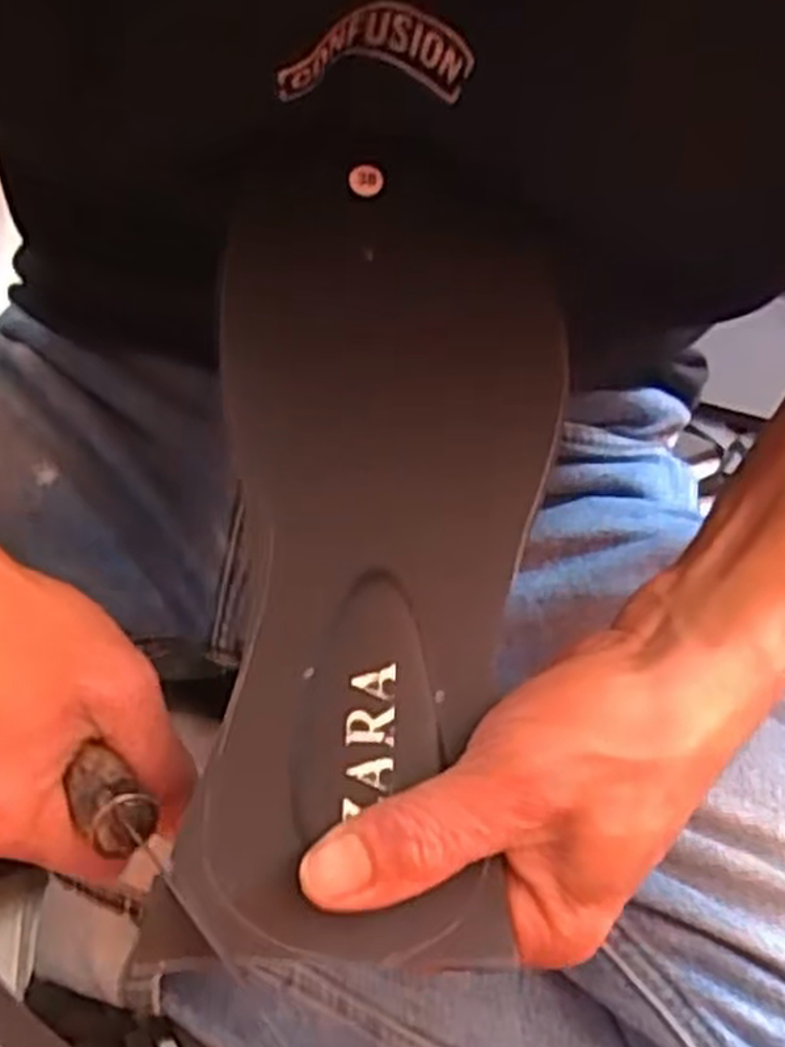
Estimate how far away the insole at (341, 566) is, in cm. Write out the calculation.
Endpoints: (406, 168), (336, 959)
True size ≈ 22.2 cm
Size in pixels = √((406 − 336)² + (959 − 168)²) = 794 px
Focal length ≈ 990 px
Distance = focal length × true size ÷ size in pixels = 990 × 22.2 ÷ 794 = 27.7 cm
